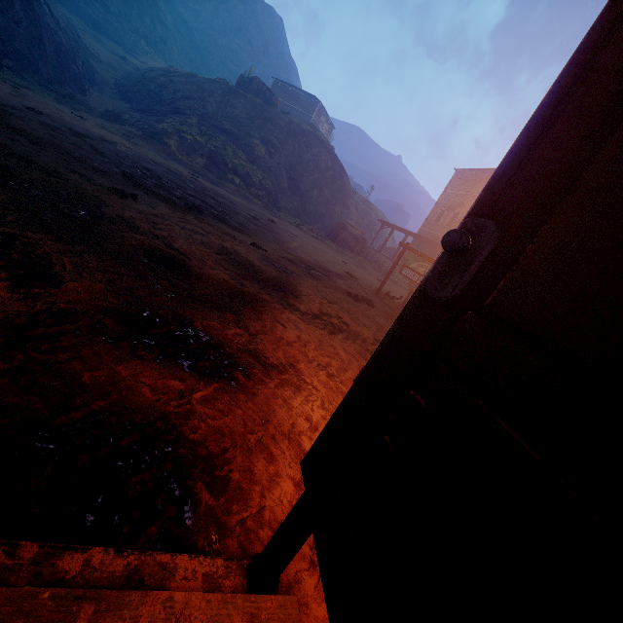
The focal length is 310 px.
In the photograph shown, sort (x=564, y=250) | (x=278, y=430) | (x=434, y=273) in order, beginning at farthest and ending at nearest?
(x=278, y=430), (x=434, y=273), (x=564, y=250)

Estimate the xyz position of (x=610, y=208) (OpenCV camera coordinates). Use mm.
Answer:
(637, -218, 663)

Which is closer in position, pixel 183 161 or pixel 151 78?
pixel 183 161

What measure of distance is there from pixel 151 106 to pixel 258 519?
111 ft

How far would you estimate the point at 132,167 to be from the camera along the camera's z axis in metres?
10.9

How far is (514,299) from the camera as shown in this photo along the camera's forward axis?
0.78m

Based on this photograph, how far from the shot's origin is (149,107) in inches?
1043

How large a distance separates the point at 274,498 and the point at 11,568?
1436 mm

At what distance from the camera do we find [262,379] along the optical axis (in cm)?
357

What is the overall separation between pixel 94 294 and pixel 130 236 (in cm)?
233

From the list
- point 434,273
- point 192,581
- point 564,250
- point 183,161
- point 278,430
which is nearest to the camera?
point 564,250

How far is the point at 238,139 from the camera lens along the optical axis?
1054 inches

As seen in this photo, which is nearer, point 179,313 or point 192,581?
point 192,581

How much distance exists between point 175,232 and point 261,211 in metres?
12.8

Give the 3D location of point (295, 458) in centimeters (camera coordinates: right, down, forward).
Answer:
(-14, 130, 274)

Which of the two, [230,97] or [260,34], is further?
[260,34]

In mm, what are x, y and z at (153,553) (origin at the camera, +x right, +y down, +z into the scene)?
(-785, 1200, 1545)

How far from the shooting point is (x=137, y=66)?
3728 centimetres

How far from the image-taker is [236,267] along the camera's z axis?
6.72 meters

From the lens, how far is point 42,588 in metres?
1.14

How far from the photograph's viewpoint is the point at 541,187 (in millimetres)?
832

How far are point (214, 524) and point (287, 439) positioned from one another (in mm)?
1056

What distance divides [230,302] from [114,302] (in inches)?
70.1
